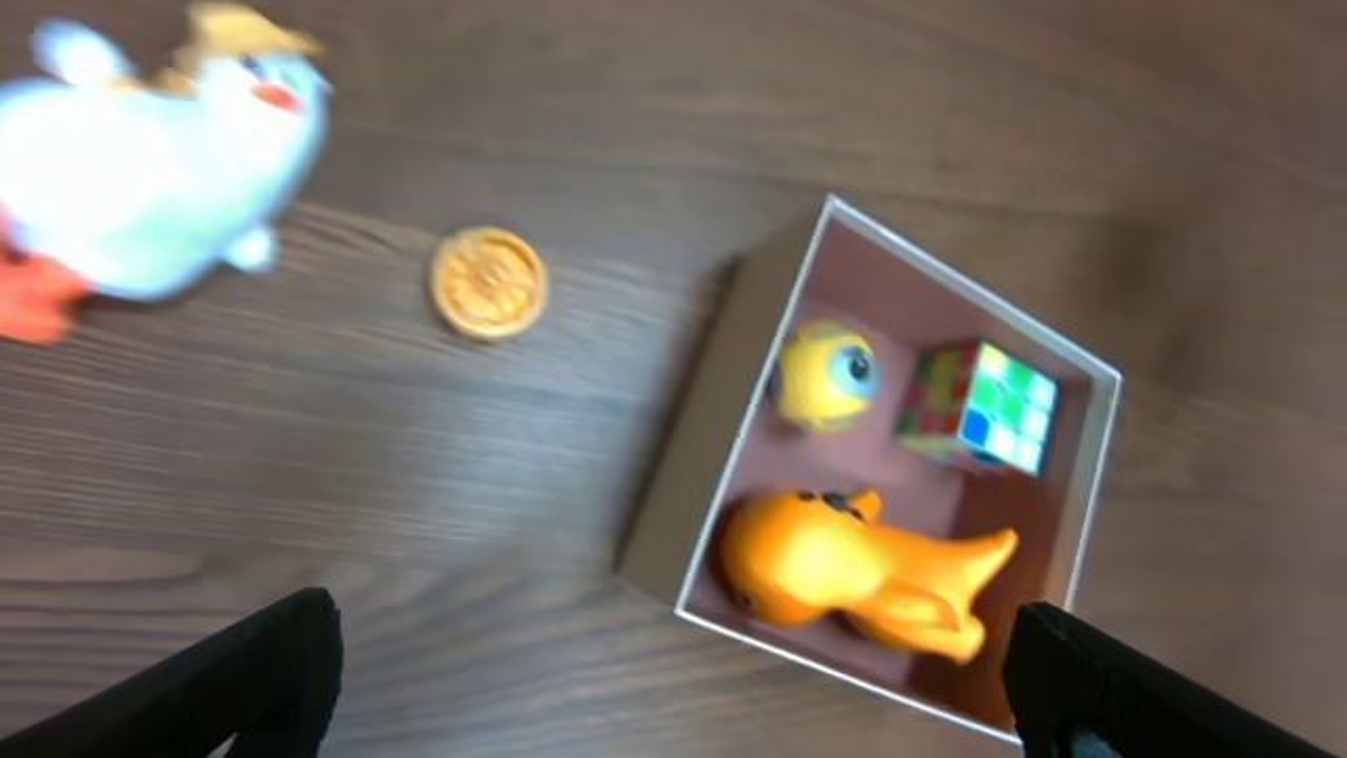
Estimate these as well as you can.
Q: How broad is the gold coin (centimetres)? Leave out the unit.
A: 5.3
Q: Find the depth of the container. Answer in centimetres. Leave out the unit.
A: 35.6
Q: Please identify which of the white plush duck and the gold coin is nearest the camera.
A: white plush duck
